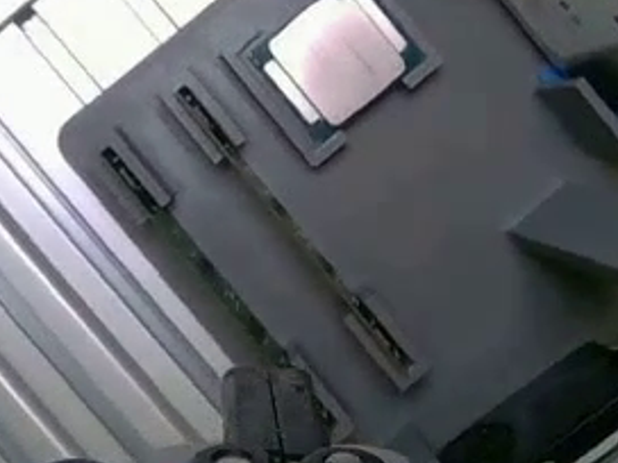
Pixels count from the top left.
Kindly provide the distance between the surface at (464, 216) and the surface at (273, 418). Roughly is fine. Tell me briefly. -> About 9 inches apart.
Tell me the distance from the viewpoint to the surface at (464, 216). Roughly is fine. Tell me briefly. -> Maybe 14 inches.
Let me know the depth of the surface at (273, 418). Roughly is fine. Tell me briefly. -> Roughly 5 inches.
